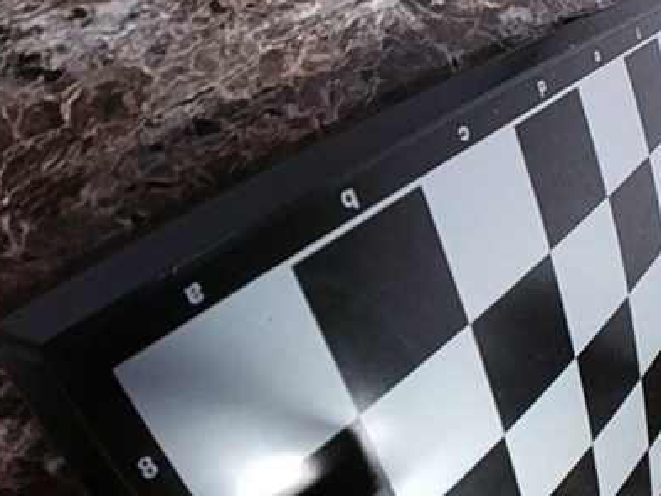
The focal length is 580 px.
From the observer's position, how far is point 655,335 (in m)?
0.169

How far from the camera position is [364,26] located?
0.120m

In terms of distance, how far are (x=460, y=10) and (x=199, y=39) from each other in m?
0.071

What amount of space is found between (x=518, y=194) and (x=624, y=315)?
0.063 metres

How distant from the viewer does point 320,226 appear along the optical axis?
0.097 meters

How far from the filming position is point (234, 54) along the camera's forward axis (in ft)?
0.341

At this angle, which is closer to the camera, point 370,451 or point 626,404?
point 370,451

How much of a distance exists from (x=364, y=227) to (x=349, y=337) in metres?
0.019

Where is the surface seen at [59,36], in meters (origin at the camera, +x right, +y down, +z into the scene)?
(-0.045, -0.036, 0.086)

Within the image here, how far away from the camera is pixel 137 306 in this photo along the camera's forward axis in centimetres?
8.0

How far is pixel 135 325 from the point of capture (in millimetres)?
80

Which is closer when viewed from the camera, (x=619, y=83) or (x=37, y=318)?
(x=37, y=318)

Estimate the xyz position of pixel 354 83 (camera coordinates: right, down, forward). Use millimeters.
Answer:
(5, -35, 119)

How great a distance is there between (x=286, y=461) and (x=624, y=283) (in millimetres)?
115

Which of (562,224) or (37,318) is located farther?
(562,224)

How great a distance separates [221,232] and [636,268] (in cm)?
13.1

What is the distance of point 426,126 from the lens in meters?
0.109

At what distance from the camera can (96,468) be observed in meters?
0.078

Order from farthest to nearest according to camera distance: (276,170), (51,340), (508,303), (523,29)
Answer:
1. (523,29)
2. (508,303)
3. (276,170)
4. (51,340)

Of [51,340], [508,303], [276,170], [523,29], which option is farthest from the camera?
[523,29]

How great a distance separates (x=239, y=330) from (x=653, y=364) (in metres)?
0.149

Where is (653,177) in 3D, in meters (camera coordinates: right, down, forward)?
(0.103, -0.023, 0.164)

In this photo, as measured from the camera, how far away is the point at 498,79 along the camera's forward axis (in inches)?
4.81
